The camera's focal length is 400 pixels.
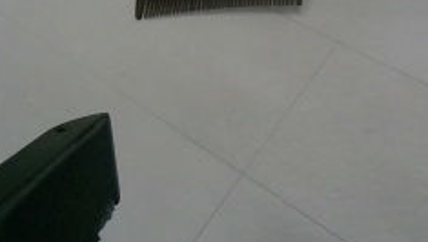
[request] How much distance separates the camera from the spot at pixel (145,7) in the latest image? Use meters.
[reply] 0.261
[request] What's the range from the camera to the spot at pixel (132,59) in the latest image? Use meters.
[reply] 0.248
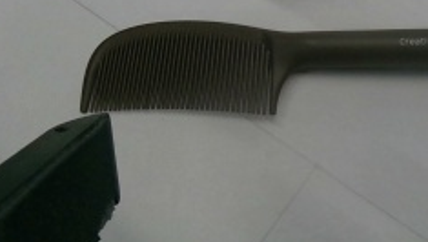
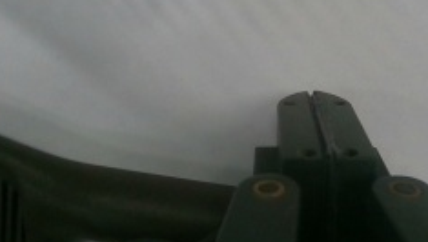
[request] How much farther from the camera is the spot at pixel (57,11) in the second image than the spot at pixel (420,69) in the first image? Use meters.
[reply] 0.055
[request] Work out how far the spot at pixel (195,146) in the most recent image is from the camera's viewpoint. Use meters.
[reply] 0.113
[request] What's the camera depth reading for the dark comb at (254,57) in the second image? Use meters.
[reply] 0.202
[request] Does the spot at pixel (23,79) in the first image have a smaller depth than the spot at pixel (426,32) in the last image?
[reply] no
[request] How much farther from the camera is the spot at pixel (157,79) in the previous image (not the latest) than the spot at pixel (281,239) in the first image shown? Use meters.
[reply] 0.032
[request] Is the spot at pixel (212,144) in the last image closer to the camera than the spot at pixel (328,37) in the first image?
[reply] yes
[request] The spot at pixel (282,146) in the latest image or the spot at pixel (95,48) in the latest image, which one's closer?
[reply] spot at pixel (282,146) in the latest image
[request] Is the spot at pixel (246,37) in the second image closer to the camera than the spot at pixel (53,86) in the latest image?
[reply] no
